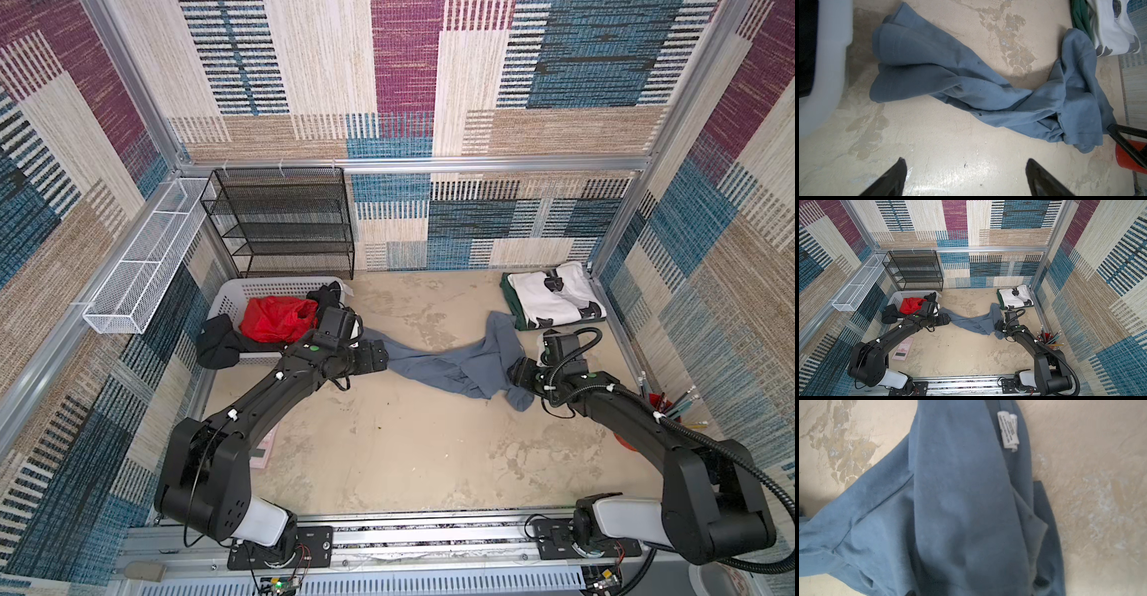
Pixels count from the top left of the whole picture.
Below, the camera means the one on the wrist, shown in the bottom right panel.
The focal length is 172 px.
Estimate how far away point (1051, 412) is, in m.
0.143
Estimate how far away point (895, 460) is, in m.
0.171
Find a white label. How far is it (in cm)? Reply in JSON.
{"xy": [1008, 430], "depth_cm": 13.2}
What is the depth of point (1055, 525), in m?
0.133
